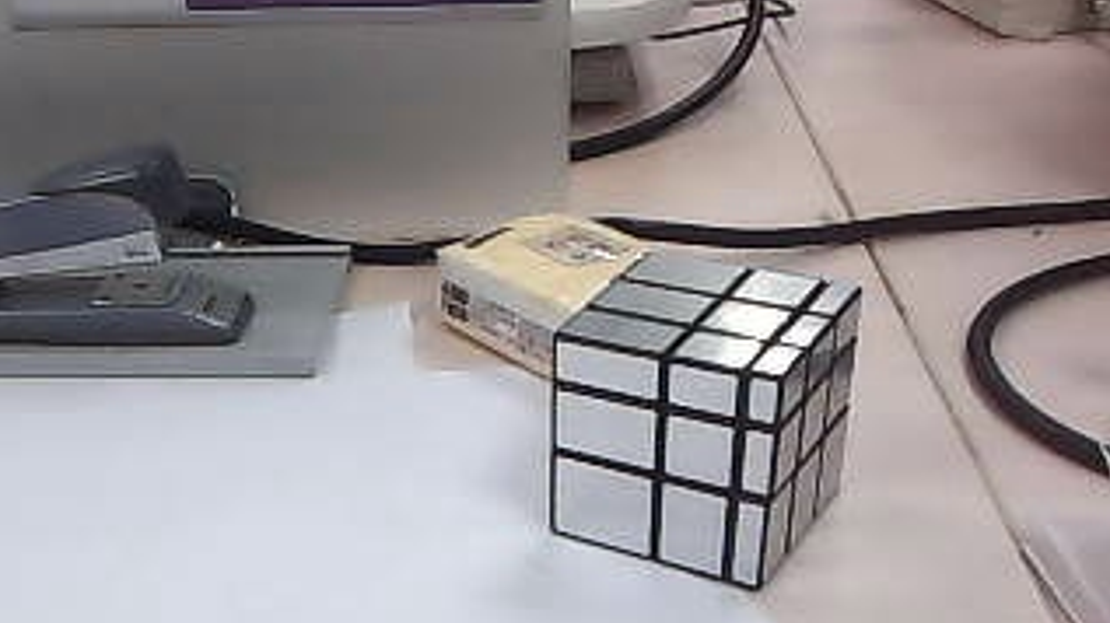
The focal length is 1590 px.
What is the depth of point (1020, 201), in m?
0.579
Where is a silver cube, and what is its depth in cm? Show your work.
Position in the image: (702, 411)
Edge pixels: (670, 564), (717, 263)
Span in the image = √((717 - 670)² + (564 - 263)²) = 305 px
True span ≈ 7.7 cm
Distance = focal length · true span / span in the image = 1590 · 7.7 / 305 = 40.1 cm
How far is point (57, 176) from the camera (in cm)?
50.8
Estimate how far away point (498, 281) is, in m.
0.487
